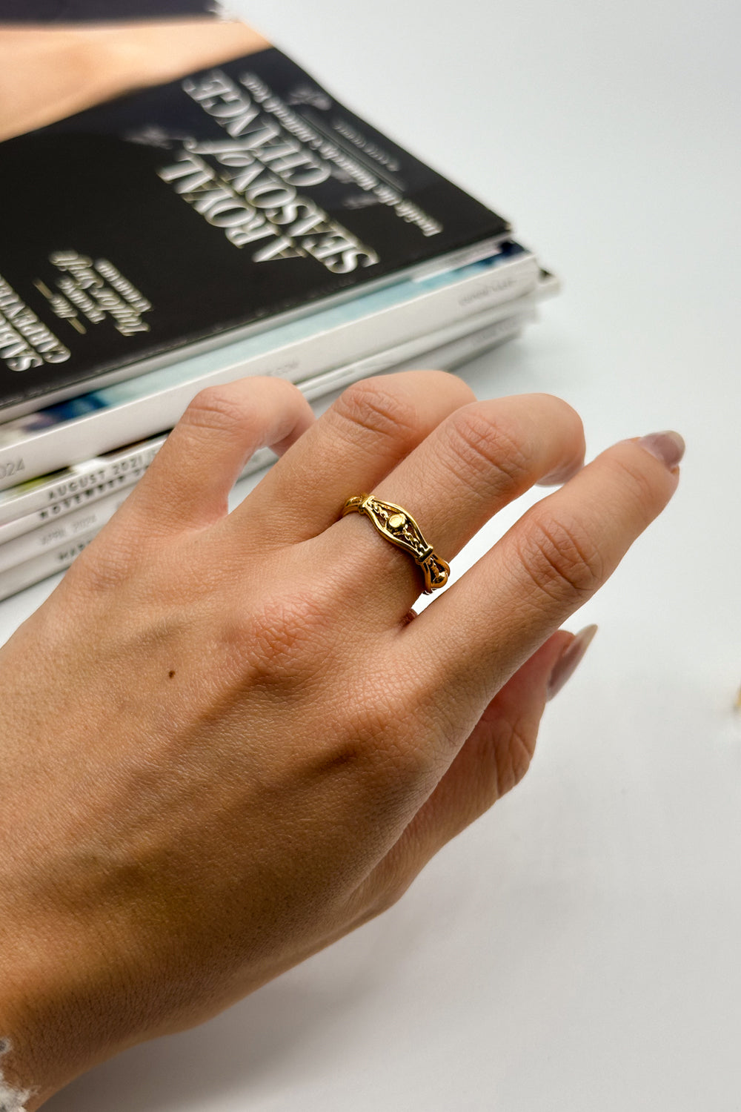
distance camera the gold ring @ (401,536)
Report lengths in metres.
0.234 metres
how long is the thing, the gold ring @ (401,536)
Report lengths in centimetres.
2.0 centimetres
